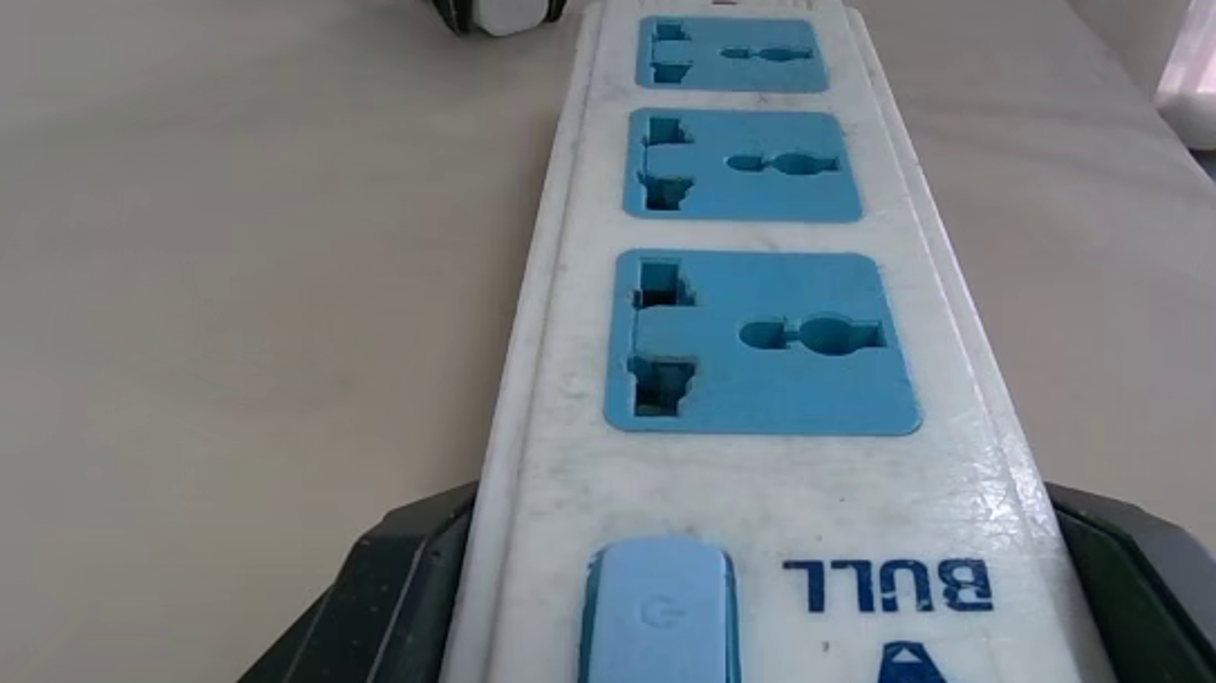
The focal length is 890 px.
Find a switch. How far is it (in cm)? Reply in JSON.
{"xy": [657, 666], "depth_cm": 6.8}
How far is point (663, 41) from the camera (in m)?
0.18
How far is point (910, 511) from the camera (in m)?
0.08
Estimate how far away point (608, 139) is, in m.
0.14
